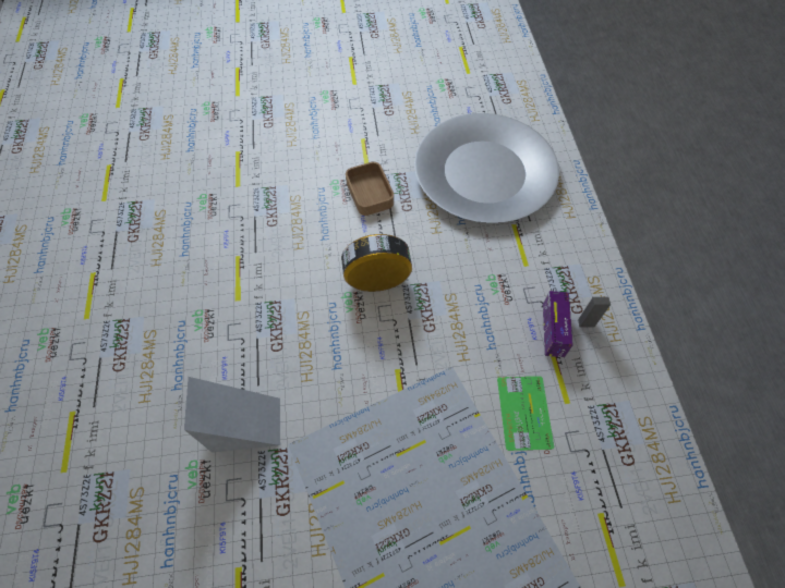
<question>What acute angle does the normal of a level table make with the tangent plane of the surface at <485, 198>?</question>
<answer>~86°</answer>
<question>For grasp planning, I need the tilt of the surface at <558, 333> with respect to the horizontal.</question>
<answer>~0°</answer>
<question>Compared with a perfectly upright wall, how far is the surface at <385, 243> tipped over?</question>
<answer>~74°</answer>
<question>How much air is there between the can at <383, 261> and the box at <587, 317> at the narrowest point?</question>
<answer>~21.3 centimetres</answer>
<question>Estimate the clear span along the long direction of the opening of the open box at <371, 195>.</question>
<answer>~6.9 centimetres</answer>
